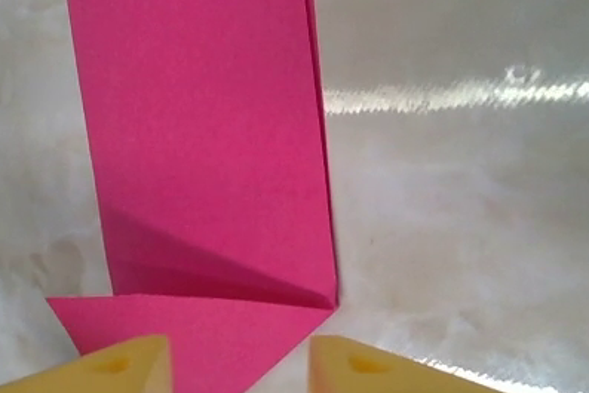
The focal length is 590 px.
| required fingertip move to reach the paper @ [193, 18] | 0.01 m to the left; 0.03 m up; 0.09 m forward |
